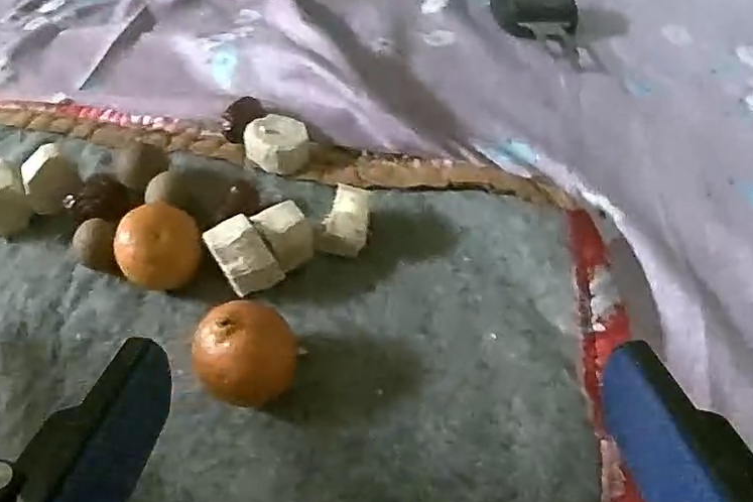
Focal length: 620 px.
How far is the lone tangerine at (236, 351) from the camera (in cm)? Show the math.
Real span ≈ 3.4 cm
Opposite edges: (191, 343), (297, 363)
Span in pixels = sqrt((297 - 191)^2 + (363 - 343)^2) = 108 px
Distance = focal length * real span / span in pixels = 620 * 3.4 / 108 = 19.5 cm
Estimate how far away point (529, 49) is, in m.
0.366
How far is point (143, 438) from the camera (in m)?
0.095
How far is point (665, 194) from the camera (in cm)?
27.0
